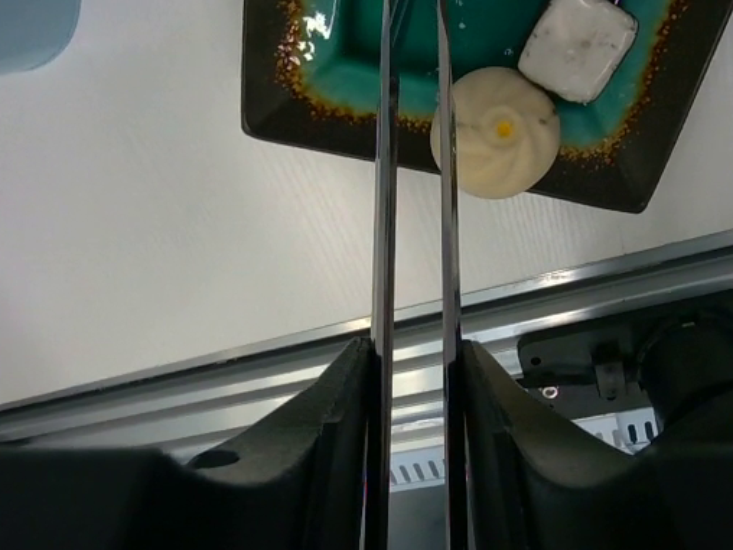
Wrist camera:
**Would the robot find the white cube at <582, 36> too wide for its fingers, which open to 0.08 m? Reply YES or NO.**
NO

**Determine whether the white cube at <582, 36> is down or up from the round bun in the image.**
up

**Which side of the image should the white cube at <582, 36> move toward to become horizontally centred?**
left

